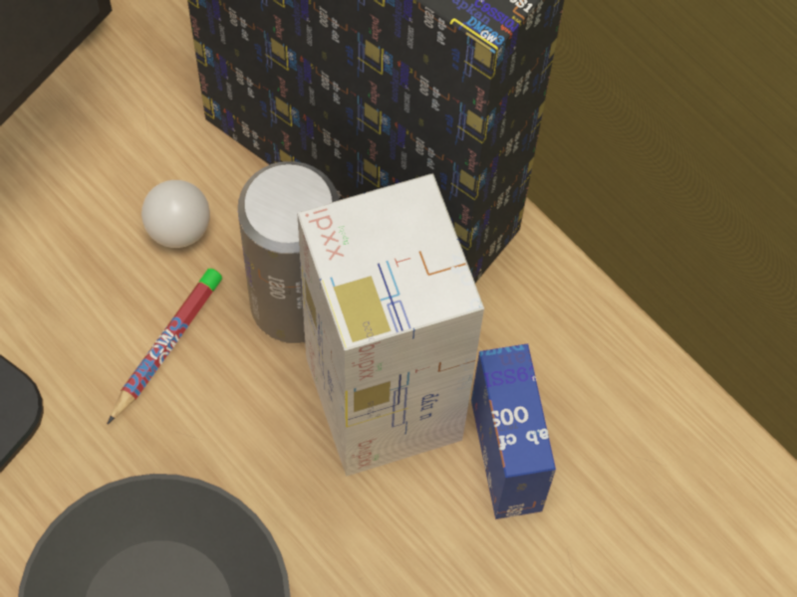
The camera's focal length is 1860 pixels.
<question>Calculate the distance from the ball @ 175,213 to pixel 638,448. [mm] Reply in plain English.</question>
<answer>Close to 296mm.</answer>
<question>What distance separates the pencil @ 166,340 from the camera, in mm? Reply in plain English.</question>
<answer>I'd estimate 1065mm.</answer>
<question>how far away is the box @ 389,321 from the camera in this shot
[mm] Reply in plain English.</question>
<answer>I'd say 874mm.</answer>
